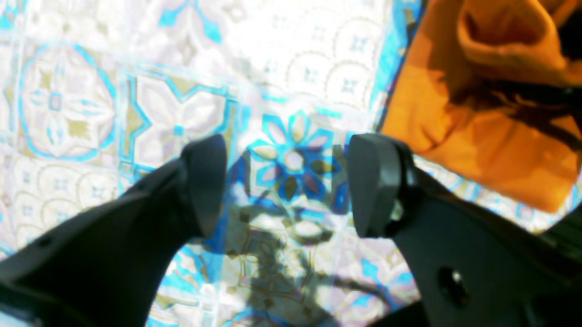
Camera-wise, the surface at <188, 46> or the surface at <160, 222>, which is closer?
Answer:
surface at <160, 222>
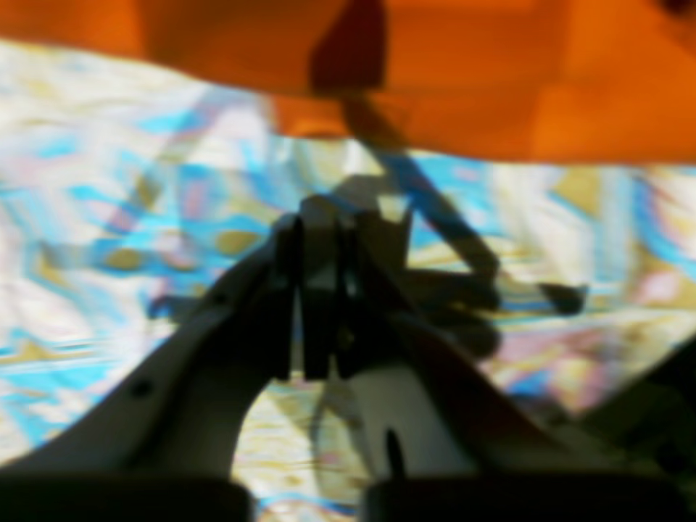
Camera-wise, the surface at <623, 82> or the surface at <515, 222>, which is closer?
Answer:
surface at <623, 82>
